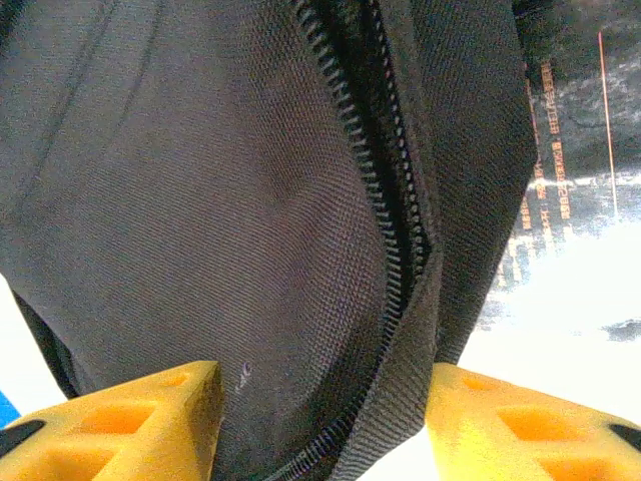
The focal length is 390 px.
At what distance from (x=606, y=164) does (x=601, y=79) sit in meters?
0.030

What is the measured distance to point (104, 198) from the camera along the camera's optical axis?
161mm

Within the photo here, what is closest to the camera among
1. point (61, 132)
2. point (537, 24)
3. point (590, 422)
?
point (590, 422)

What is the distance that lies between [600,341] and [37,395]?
845 mm

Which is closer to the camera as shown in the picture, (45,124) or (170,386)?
(170,386)

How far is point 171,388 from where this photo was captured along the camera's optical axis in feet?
0.253

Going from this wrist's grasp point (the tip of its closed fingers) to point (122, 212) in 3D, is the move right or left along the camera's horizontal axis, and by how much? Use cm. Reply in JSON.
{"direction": "left", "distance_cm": 7.9}

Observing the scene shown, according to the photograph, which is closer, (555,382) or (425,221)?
(425,221)

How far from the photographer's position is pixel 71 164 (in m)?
0.172

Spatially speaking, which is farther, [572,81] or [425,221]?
[572,81]

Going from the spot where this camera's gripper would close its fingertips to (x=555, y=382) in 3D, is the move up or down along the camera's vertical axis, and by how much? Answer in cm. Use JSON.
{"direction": "down", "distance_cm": 4.2}

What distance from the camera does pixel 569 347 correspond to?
0.190 metres

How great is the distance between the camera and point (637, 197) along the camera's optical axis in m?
0.142

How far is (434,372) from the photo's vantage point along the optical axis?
86 mm

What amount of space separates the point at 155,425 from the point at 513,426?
0.063 metres

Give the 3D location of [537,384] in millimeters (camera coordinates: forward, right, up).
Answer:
(214, 121, -80)

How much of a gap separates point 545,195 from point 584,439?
121 millimetres

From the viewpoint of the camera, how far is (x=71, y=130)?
169 mm

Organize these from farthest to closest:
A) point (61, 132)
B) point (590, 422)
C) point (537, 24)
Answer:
point (61, 132) > point (537, 24) > point (590, 422)

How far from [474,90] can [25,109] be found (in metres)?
0.194

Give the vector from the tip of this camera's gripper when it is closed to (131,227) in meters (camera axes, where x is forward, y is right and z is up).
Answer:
(0.060, -0.074, 0.038)

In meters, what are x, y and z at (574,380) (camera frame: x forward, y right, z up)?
(0.200, 0.132, -0.073)

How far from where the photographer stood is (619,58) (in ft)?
0.420

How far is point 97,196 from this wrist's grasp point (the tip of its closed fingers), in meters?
0.128

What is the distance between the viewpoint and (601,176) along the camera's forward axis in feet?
0.475

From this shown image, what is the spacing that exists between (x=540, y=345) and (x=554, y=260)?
0.055 meters

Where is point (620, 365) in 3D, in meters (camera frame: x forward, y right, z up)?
(0.180, 0.141, -0.059)
